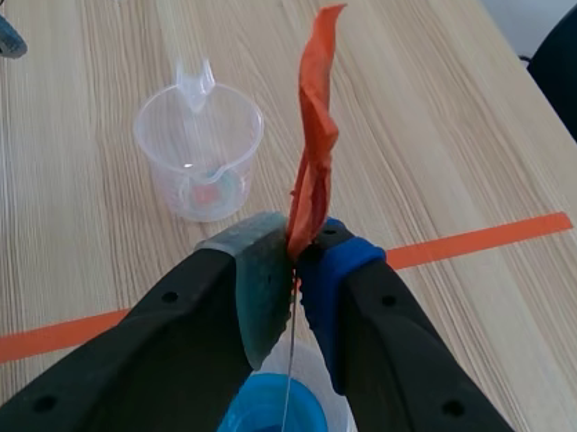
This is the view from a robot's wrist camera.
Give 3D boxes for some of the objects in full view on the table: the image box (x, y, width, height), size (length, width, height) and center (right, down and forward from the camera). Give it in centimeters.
1. clear plastic cup: [134, 61, 130, 161], [10.1, 9.1, 8.7], [-7.0, -4.9, 45.3] cm

